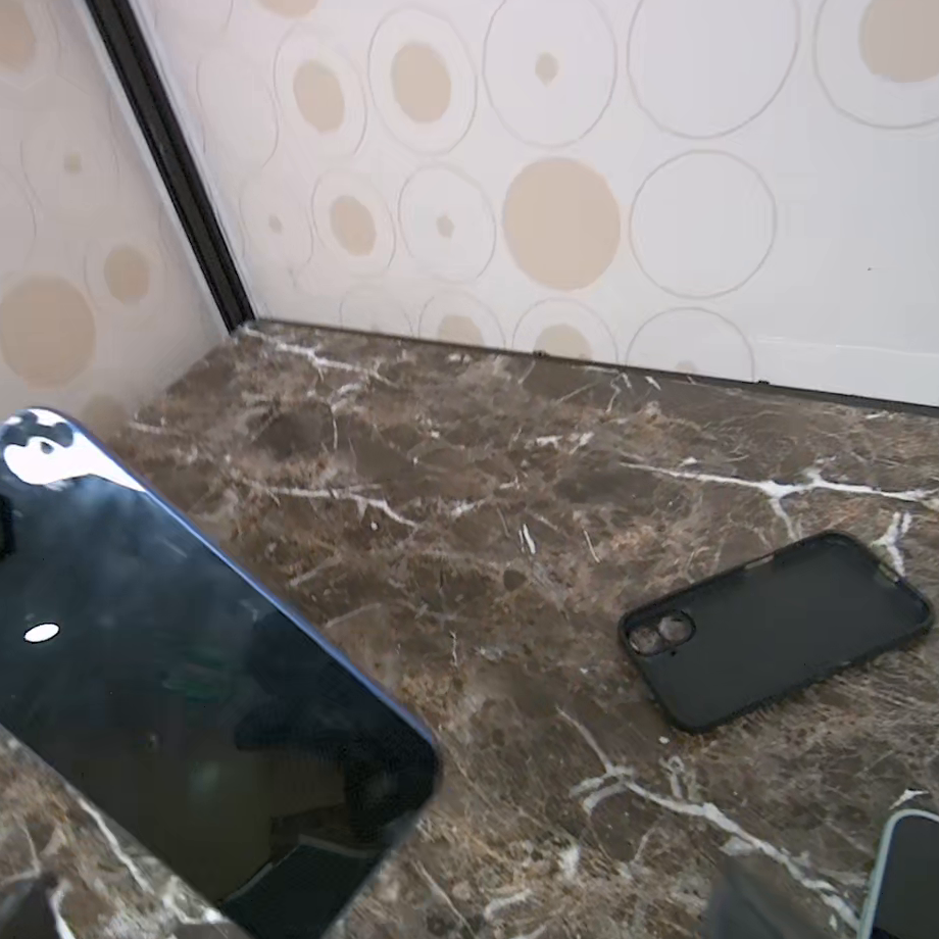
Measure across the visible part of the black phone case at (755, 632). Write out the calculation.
True size ≈ 15.1 cm
Endpoints: (644, 680), (896, 573)
Apparent size = √((896 − 644)² + (680 − 573)²) = 274 px
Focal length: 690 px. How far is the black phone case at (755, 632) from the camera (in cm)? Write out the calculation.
Depth = focal length × true size ÷ apparent size = 690 × 15.1 ÷ 274 = 38.0 cm
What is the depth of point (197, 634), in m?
0.178
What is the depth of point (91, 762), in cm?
17.9
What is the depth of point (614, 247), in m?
0.553
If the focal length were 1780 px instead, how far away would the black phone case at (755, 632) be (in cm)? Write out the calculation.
Depth = focal length × true size ÷ apparent size = 1780 × 15.1 ÷ 274 = 98.1 cm
